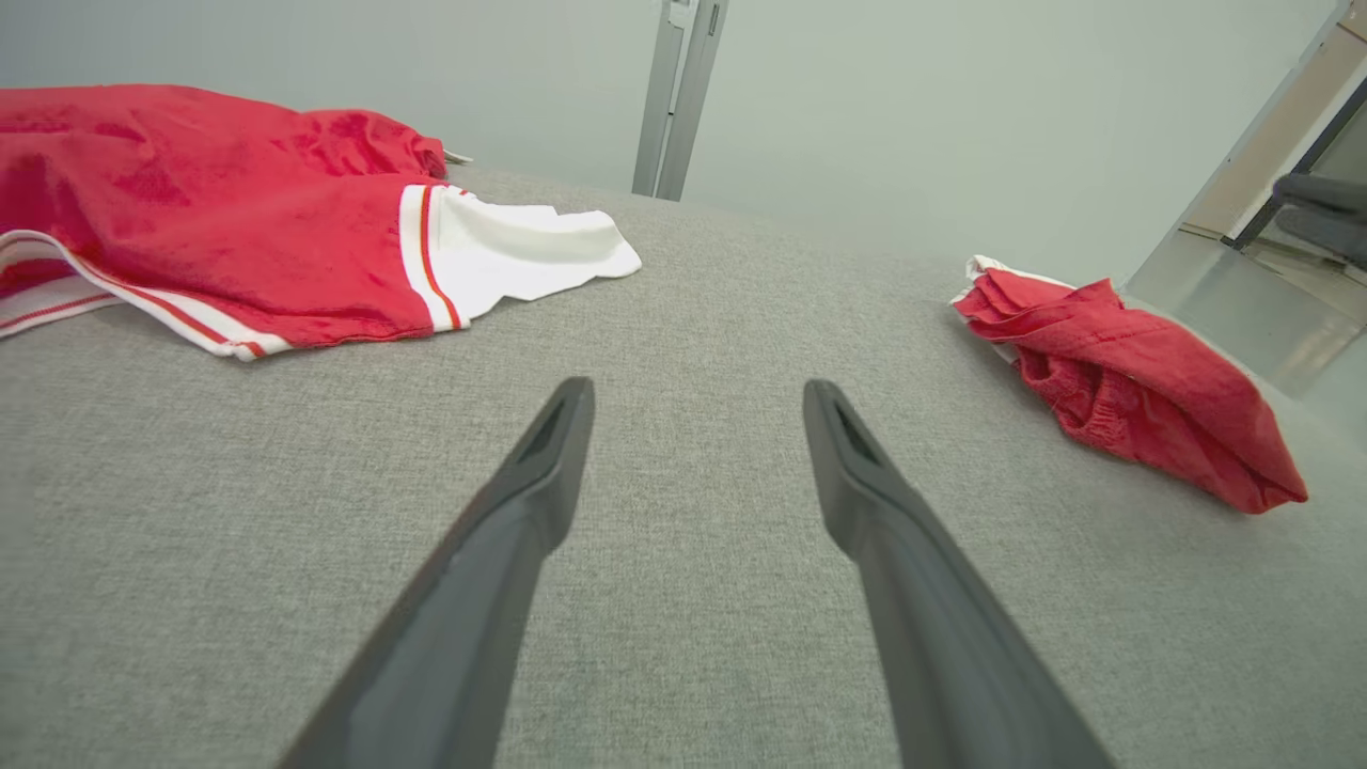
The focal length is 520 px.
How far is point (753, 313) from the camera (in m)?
0.311
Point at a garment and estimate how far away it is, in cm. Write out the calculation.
Location: (1156, 402)
Edges: (1096, 447), (1173, 323)
Apparent size = √((1173 − 1096)² + (447 − 323)²) = 146 px
Physical size ≈ 7.7 cm
Depth = focal length × physical size / apparent size = 520 × 7.7 / 146 = 27.4 cm
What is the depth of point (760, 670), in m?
0.166
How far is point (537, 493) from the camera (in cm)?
7.8
